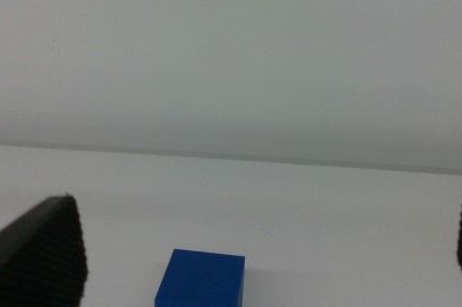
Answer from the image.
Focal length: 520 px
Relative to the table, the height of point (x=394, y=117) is 50 millimeters.
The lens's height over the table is 280 millimeters.
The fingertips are 209 millimeters off the table.
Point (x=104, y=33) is 130 millimeters above the table.
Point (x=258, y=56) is 115 millimeters above the table.
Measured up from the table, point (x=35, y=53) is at 100 millimeters.
